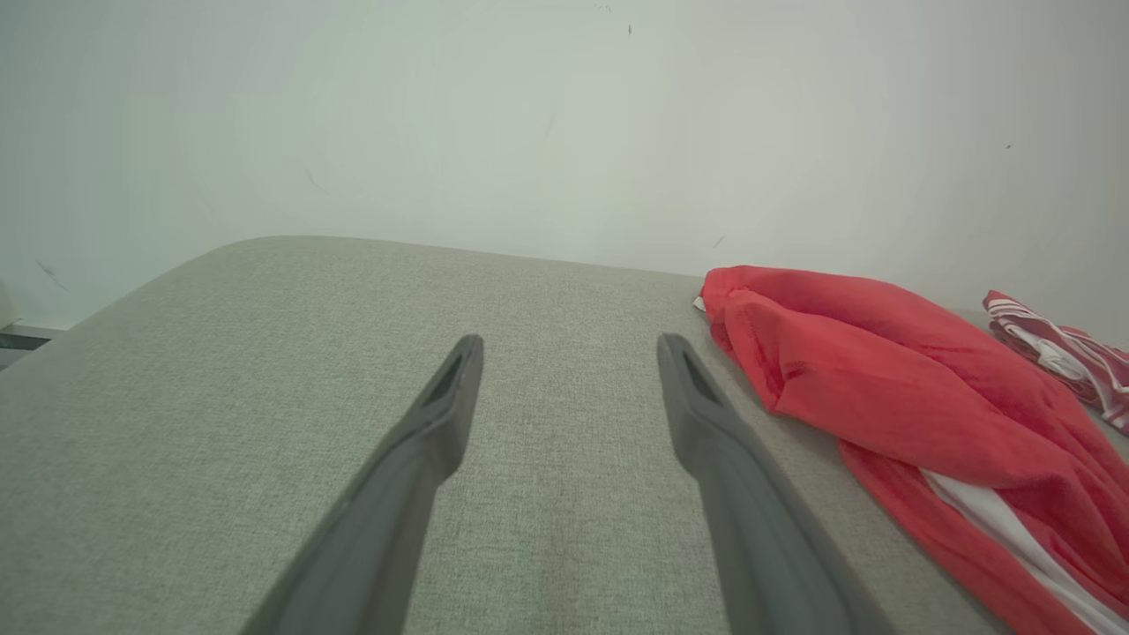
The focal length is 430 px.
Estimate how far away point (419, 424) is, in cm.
8.1
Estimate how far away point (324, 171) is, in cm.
56.7
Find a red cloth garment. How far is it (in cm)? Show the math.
Location: (864, 362)
Edges: (873, 496), (1006, 348)
Size in the image = sqrt((1006 - 873)**2 + (496 - 348)**2) = 199 px
Actual size ~ 10.9 cm
Distance = focal length * actual size / size in the image = 430 * 10.9 / 199 = 23.6 cm
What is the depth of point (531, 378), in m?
0.276
